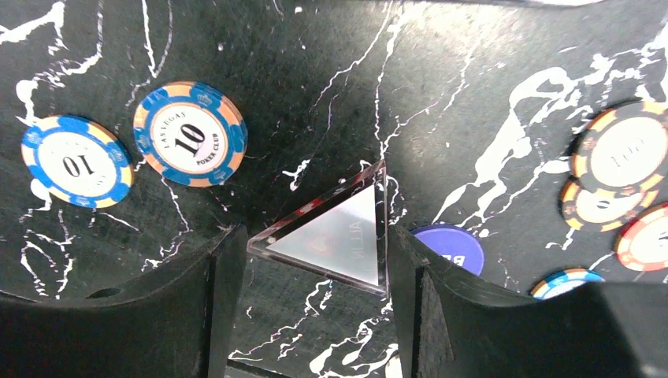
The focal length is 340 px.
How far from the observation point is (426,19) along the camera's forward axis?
0.113 meters

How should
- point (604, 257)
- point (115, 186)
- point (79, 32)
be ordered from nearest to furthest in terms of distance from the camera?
point (79, 32) → point (115, 186) → point (604, 257)

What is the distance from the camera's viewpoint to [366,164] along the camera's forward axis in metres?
0.140

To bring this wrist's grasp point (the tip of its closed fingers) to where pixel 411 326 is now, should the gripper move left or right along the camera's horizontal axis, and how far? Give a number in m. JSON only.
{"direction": "right", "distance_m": 0.031}

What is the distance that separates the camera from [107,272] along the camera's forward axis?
16.7cm

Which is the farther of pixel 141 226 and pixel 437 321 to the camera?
pixel 141 226

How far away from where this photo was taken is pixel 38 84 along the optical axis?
121mm

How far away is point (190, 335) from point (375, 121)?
0.307ft

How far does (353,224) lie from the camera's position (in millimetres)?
141

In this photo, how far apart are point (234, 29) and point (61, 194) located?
3.99 inches

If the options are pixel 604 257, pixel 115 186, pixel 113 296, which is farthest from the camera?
pixel 604 257

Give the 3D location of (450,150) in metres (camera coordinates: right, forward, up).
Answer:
(0.047, 0.138, 0.017)

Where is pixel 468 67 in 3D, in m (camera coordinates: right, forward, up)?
(0.048, 0.121, 0.045)

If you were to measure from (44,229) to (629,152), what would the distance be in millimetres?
250

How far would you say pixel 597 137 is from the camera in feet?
0.429

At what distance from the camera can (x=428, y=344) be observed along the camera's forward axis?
0.086 meters

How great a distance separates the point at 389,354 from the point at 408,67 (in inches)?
6.50

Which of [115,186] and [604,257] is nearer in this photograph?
[115,186]

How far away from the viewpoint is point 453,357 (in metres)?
0.069

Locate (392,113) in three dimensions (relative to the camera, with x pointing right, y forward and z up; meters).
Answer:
(0.022, 0.129, 0.030)

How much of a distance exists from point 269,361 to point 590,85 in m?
0.212

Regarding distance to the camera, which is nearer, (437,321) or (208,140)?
(437,321)

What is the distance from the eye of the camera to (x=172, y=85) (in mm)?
117

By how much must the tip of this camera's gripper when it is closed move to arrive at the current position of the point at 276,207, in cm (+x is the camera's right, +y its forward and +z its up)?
(-1.7, 0.0, 1.1)

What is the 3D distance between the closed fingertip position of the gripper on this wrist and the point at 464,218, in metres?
0.067

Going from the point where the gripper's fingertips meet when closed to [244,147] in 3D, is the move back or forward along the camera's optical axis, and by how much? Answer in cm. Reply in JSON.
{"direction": "back", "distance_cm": 2.0}

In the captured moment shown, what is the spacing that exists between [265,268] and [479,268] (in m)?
0.104
